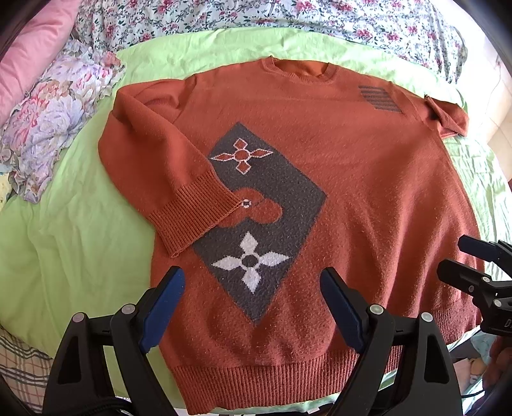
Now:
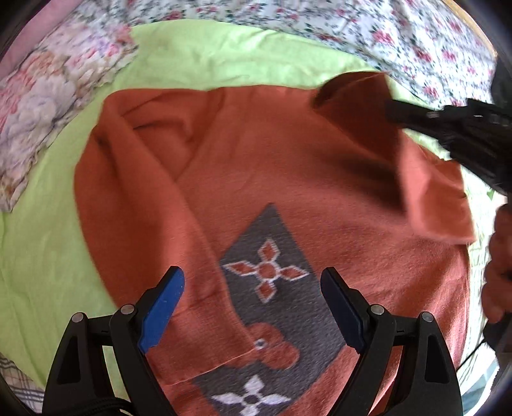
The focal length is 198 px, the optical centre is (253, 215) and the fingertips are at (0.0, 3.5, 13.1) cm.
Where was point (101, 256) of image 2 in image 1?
[123, 182]
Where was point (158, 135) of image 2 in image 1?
[157, 106]
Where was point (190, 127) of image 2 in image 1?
[177, 100]
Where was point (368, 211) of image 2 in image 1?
[316, 114]
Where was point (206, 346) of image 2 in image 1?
[202, 209]
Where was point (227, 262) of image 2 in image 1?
[212, 156]
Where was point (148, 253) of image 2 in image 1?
[157, 164]
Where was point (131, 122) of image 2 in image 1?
[138, 101]
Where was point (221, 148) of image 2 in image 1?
[199, 102]
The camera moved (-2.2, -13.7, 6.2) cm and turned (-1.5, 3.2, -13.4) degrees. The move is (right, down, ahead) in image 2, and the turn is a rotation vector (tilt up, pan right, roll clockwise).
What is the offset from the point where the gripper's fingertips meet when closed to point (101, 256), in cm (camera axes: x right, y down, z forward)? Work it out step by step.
Same point in image 1: (123, 182)
Lens distortion: too large to triangulate
Depth by eye ~ 15.2 cm
Right of the camera ~ -15.1 cm
Down from the camera ~ 4.2 cm
From the fingertips = (right, down, depth) - fingertips = (-15.1, 4.2, 15.2) - (0.0, 3.5, 13.1) = (-15.1, 0.7, 2.1) cm
Between the fingers? no
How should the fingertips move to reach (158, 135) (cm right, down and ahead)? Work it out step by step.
Same point in image 1: (157, 106)
Lens distortion: too large to triangulate
Depth by eye ~ 19.7 cm
Right of the camera ~ -10.9 cm
Down from the camera ~ -9.2 cm
From the fingertips = (right, down, depth) - fingertips = (-10.9, -9.2, 19.7) - (0.0, 3.5, 13.1) = (-10.9, -12.7, 6.6) cm
Between the fingers? no
